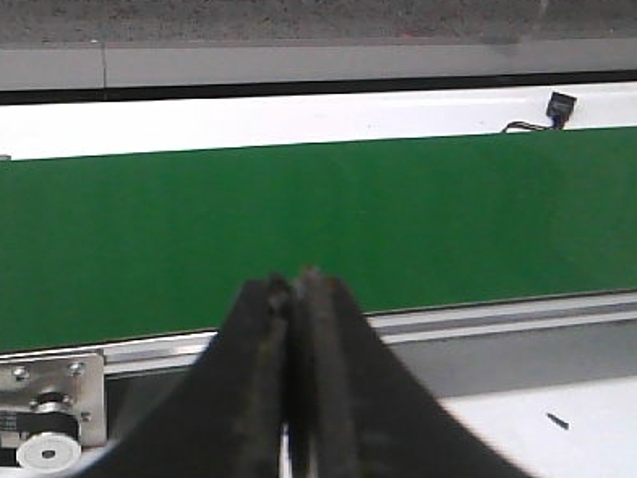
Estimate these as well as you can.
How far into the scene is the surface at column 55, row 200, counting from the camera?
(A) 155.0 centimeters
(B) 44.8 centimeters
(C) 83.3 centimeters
B
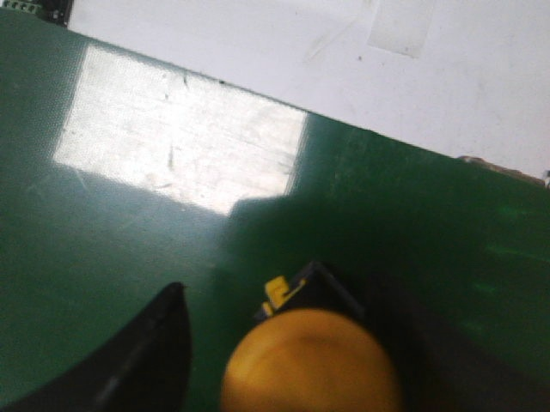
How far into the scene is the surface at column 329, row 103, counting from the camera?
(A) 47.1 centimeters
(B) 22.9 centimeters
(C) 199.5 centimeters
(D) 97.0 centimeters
B
